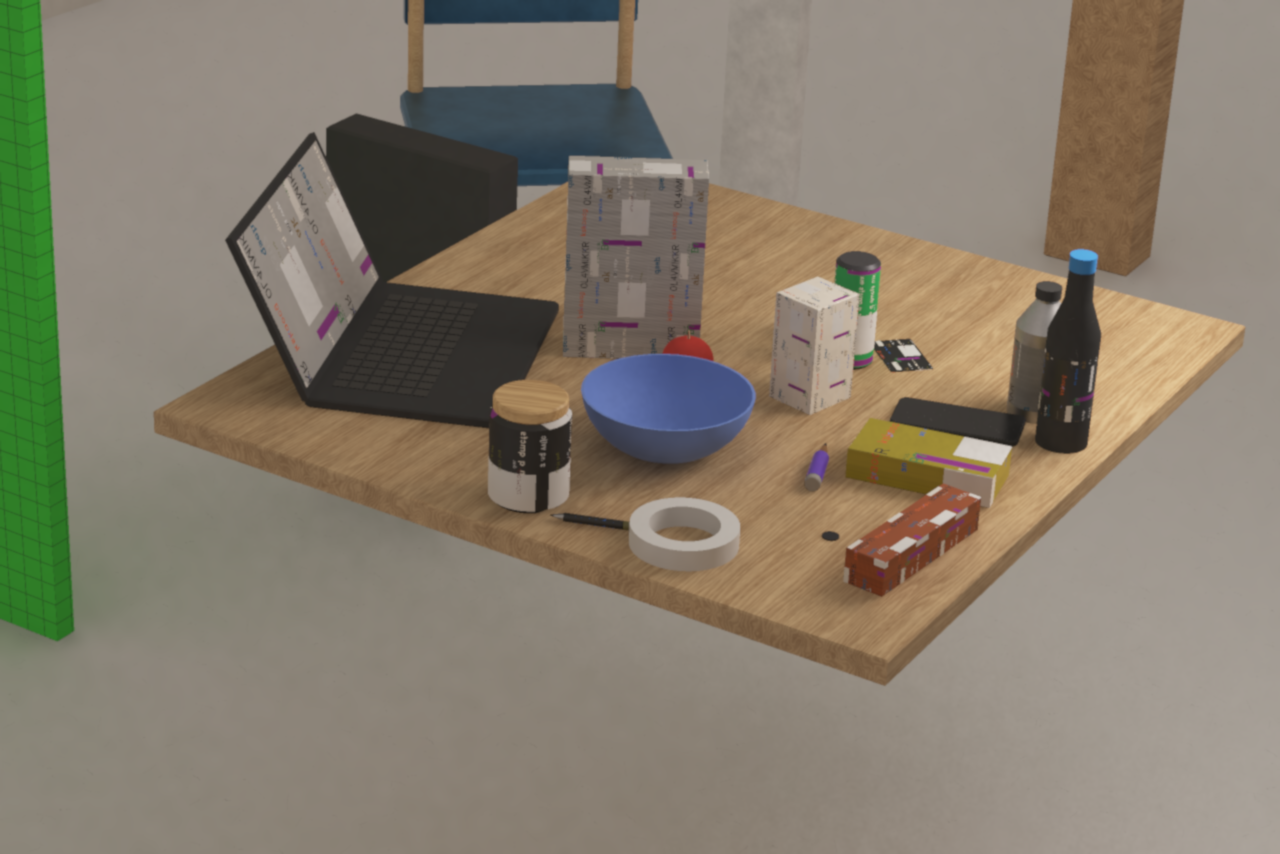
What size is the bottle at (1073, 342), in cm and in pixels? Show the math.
Actual size ≈ 23.7 cm
Endpoints: (1060, 452), (1084, 250)
Apparent size = sqrt((1084 - 1060)^2 + (452 - 250)^2) = 203 px
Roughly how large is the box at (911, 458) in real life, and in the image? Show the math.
Actual size ≈ 17.3 cm
Endpoints: (850, 445), (1006, 478)
Apparent size = sqrt((1006 - 850)^2 + (478 - 445)^2) = 159 px
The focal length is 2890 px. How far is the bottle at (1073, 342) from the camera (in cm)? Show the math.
Distance = focal length * actual size / apparent size = 2890 * 23.7 / 203 = 337.4 cm
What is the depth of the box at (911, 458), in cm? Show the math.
Distance = focal length * actual size / apparent size = 2890 * 17.3 / 159 = 314.4 cm
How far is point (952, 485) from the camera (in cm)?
313.5
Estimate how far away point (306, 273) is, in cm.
336.0
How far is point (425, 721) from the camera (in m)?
4.182
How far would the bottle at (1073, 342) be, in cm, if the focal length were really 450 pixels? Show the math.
Distance = focal length * actual size / apparent size = 450 * 23.7 / 203 = 52.5 cm
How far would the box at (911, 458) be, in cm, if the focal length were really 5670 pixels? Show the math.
Distance = focal length * actual size / apparent size = 5670 * 17.3 / 159 = 616.9 cm
